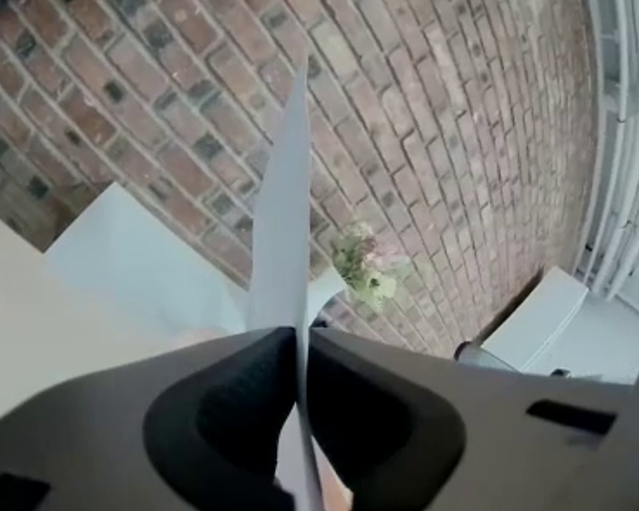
**Question:** Which is the far one, the spot at (x=425, y=229) or the spot at (x=141, y=59)?
1: the spot at (x=141, y=59) 2: the spot at (x=425, y=229)
**Answer:** 2

**Question:** Find the real distance, not the image one, between the spot at (x=371, y=378) and the spot at (x=229, y=130).
1: 0.685 meters 2: 0.457 meters
**Answer:** 2

**Question:** Which one is farther, camera-wise: the spot at (x=229, y=130) or the spot at (x=371, y=378)?
1: the spot at (x=371, y=378) 2: the spot at (x=229, y=130)
**Answer:** 2

**Question:** Based on this photo, what's the distance between the spot at (x=135, y=16) and the spot at (x=425, y=229)?
1: 2.717 meters 2: 4.844 meters 3: 1.524 meters 4: 0.855 meters
**Answer:** 4

**Question:** is the spot at (x=435, y=373) further away than 0.1 meters from cam
1: Yes 2: No
**Answer:** 2

**Question:** So how far away from us is the spot at (x=139, y=158) in this picture?
1: 0.757 meters 2: 0.377 meters
**Answer:** 2

**Question:** Depth estimate for the spot at (x=135, y=16), please.
1: 0.241 meters 2: 0.442 meters
**Answer:** 1

